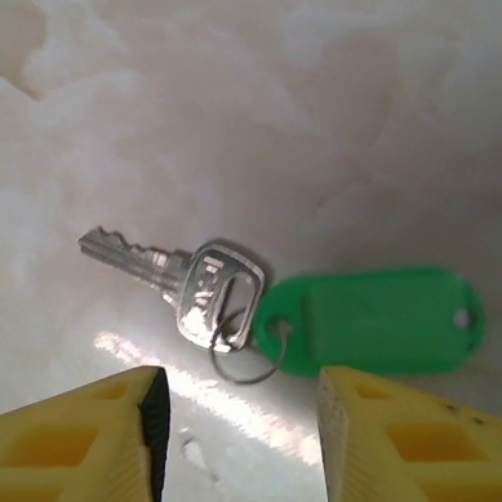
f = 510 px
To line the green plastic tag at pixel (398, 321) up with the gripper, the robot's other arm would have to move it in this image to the left.
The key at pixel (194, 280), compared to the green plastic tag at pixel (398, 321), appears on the left side in the image.
